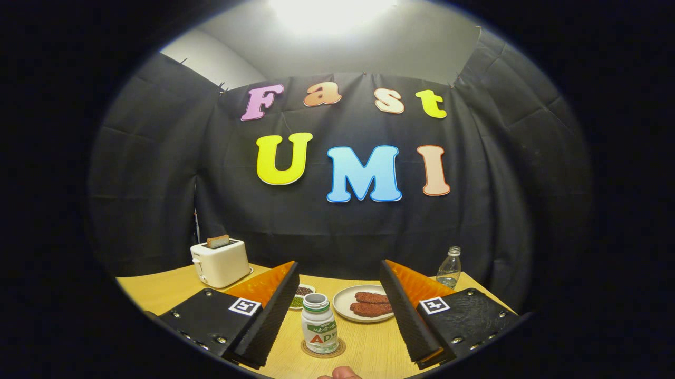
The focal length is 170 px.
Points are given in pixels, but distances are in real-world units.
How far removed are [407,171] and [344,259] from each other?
1.712 feet

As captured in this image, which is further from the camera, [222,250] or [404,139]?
[404,139]

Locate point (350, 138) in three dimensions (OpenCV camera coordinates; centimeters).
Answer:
(4.3, -29.9, 73.9)

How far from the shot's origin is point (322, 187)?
29.03 inches

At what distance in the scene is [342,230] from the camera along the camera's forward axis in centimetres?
72.3

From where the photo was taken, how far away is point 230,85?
862 millimetres

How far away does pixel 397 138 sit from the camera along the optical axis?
2.381 feet

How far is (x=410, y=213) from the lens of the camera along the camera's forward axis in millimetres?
707

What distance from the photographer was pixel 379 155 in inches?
28.66

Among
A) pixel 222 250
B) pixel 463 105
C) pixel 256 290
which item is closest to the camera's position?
pixel 256 290

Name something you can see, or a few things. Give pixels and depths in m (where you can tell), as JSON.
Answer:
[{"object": "wooden worktop", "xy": [158, 292]}, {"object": "toaster", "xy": [220, 262], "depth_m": 0.414}]

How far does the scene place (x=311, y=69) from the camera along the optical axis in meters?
0.791

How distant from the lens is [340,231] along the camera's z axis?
72.3 centimetres

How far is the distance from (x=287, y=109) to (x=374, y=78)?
21.24 inches

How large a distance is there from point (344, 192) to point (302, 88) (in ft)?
2.358

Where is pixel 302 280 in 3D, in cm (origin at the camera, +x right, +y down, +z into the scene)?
(-14.2, 35.9, 55.9)

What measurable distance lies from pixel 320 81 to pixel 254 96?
41.4cm

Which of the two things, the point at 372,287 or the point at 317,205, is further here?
the point at 317,205
